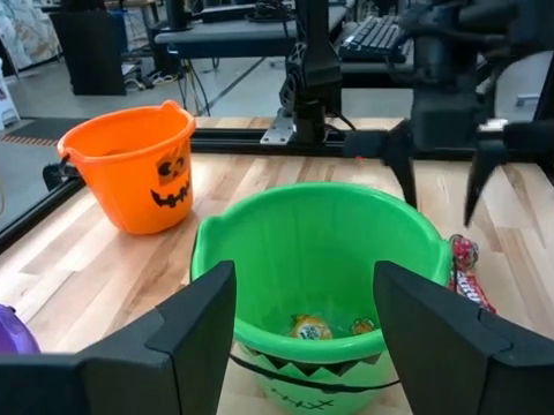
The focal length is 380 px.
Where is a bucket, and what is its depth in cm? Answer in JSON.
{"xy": [306, 235], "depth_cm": 33.6}
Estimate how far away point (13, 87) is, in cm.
456.1
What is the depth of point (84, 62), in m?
3.937
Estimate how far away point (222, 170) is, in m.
0.639
